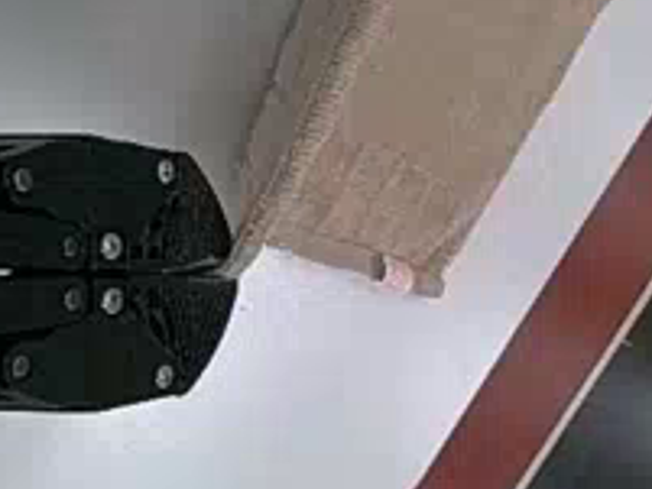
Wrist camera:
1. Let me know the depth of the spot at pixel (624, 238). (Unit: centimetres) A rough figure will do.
About 247 cm
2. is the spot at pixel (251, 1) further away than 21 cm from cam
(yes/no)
Yes
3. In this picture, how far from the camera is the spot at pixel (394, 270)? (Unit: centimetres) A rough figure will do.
About 43 cm
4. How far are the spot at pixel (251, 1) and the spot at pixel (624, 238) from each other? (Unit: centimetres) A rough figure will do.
About 243 cm
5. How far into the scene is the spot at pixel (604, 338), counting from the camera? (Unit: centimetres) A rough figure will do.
About 278 cm
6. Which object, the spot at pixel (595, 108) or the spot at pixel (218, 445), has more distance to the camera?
The spot at pixel (595, 108)
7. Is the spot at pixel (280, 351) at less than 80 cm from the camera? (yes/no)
Yes
